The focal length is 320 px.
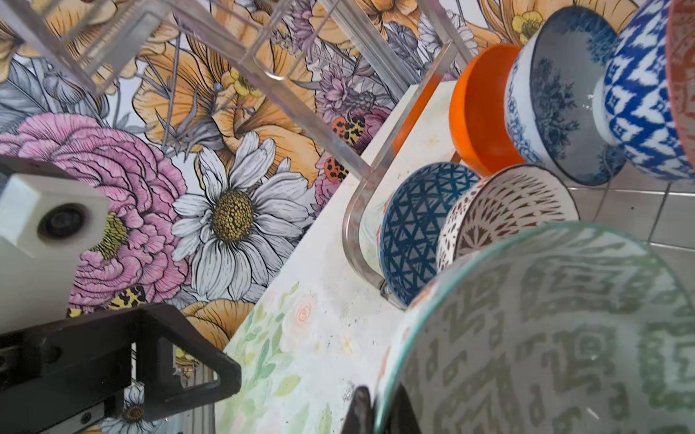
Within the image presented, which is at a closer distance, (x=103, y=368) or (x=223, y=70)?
(x=103, y=368)

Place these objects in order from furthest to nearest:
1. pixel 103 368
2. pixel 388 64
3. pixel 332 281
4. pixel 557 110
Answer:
pixel 388 64, pixel 332 281, pixel 557 110, pixel 103 368

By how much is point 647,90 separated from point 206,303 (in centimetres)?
76.9

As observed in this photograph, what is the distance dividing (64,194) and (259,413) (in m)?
0.426

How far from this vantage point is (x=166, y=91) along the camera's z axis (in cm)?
59.9

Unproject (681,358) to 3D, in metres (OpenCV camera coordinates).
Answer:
(0.117, 0.046, 0.099)

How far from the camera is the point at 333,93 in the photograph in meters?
0.706

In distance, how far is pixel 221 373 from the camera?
0.196 meters

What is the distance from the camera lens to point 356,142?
29.69 inches

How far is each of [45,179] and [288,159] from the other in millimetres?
548

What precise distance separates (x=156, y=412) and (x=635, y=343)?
0.262m

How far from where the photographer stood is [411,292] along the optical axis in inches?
9.30

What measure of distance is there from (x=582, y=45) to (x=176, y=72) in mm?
612

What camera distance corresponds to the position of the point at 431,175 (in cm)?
24.1

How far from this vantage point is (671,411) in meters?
0.101

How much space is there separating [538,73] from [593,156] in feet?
0.253

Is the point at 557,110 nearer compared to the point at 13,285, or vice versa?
the point at 13,285

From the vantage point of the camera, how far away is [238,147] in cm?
66.6

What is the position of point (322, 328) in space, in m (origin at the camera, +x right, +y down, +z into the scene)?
(-0.035, 0.155, 0.477)

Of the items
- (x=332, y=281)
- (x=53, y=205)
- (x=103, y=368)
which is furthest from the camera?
(x=332, y=281)

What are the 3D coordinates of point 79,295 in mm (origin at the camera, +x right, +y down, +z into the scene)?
(-485, 134, 635)

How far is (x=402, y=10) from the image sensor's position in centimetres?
56.5

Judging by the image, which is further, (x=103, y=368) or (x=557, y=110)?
(x=557, y=110)
